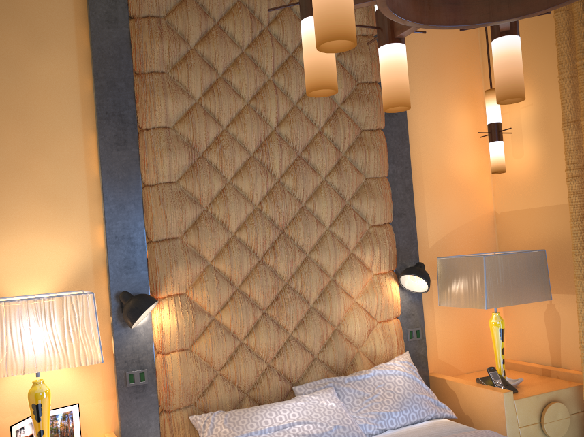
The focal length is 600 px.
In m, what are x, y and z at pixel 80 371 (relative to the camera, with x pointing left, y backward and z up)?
(1.05, -2.99, -0.77)

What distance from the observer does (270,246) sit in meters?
3.40

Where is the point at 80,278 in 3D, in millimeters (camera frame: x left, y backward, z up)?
(1060, -3029, -300)

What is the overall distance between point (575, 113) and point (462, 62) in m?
1.03

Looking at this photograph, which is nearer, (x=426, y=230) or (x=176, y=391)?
(x=176, y=391)

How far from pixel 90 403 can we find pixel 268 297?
1.06 m

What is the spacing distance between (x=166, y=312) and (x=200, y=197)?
64 centimetres

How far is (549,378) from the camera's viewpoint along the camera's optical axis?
365 centimetres

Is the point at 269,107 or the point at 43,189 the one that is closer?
the point at 43,189

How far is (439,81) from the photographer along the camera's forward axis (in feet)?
13.4

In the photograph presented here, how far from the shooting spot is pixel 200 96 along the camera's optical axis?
10.8 ft

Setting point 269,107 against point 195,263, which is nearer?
point 195,263

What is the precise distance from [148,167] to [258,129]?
655mm

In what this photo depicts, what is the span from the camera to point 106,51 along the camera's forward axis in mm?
3131

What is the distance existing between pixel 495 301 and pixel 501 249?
0.91 meters

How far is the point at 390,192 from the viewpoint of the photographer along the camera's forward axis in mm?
3748

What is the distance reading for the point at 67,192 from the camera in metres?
3.04

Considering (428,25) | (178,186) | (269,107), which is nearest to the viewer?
(428,25)

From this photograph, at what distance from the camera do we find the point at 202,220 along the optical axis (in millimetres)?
3225

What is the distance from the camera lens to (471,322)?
4015 mm

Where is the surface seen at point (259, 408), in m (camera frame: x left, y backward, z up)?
(0.17, -3.08, -0.98)

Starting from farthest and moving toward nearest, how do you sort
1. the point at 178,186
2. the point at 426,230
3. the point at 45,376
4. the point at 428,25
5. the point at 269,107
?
1. the point at 426,230
2. the point at 269,107
3. the point at 178,186
4. the point at 45,376
5. the point at 428,25

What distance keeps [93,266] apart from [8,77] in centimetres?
101
